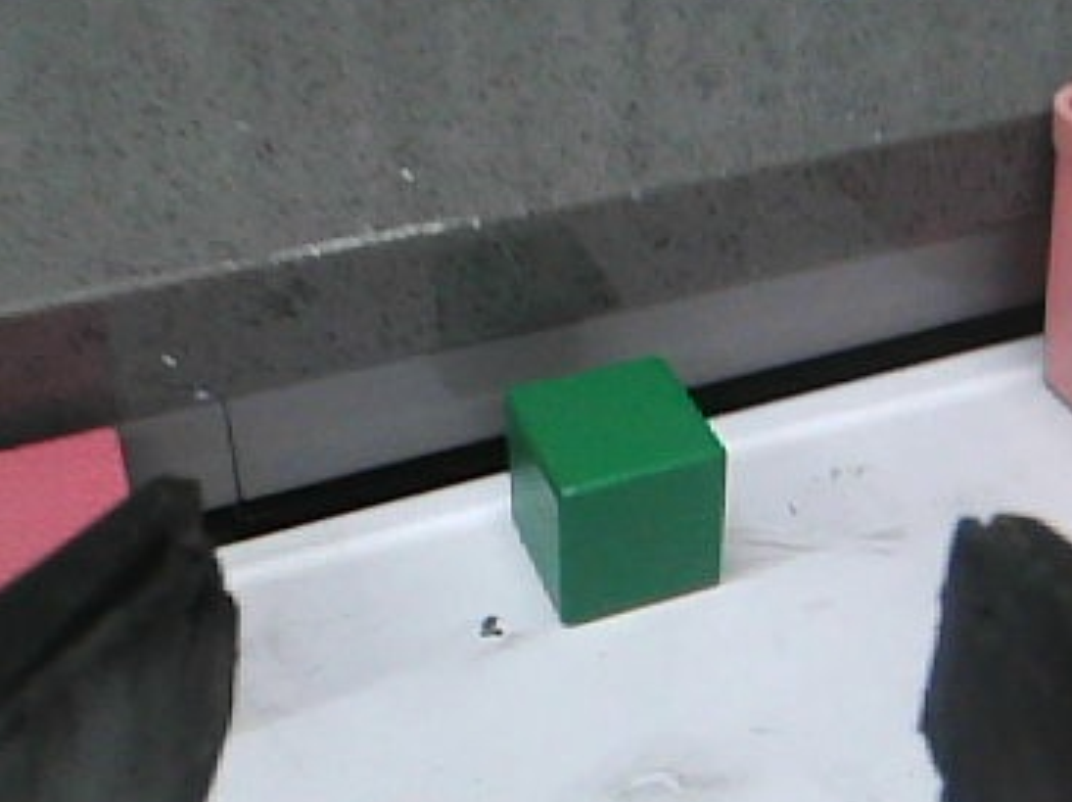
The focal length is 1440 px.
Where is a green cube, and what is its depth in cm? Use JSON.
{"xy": [618, 462], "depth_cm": 38.3}
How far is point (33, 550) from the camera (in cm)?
34.0
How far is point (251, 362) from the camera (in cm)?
39.7
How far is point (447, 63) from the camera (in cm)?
48.7
